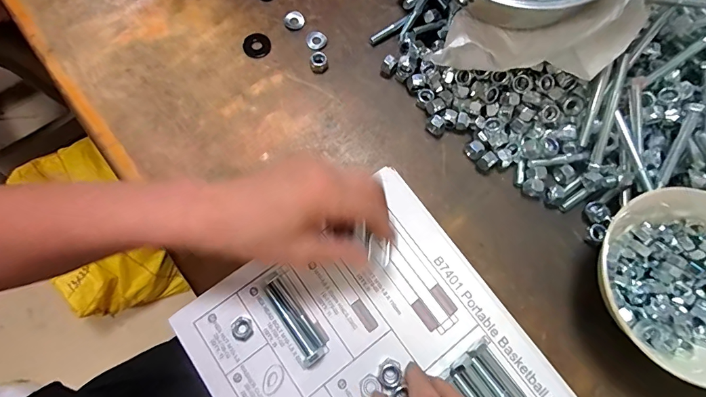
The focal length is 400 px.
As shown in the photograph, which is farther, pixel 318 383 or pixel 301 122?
pixel 301 122

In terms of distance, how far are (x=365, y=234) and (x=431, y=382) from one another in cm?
11.5

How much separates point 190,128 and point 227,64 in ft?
0.27

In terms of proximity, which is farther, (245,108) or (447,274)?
(245,108)

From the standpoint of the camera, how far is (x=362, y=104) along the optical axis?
415 millimetres

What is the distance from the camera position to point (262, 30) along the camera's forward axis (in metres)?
0.43

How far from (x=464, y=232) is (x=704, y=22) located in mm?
269

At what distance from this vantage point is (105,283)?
0.89 metres

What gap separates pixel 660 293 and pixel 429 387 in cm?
21.5

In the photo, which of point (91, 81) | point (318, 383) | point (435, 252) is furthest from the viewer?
point (91, 81)

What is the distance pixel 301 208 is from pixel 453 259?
167 mm

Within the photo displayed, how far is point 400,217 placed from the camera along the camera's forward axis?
35.9 centimetres

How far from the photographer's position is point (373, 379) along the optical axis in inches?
12.90

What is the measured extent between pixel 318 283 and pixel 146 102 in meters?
0.25

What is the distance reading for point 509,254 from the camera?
37.7 cm

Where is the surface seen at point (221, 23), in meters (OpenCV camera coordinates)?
(-0.145, -0.193, 0.431)

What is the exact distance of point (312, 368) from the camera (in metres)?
0.33

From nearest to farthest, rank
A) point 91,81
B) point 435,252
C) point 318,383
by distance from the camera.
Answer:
point 318,383, point 435,252, point 91,81

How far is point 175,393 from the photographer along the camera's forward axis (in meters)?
0.38

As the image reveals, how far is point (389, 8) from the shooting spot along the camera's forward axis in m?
0.45

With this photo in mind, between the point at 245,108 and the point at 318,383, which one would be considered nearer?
the point at 318,383

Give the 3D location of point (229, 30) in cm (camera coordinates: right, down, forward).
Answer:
(-13.5, -18.4, 43.0)

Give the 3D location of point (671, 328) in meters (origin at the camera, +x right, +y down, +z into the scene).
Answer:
(0.253, 0.102, 0.327)
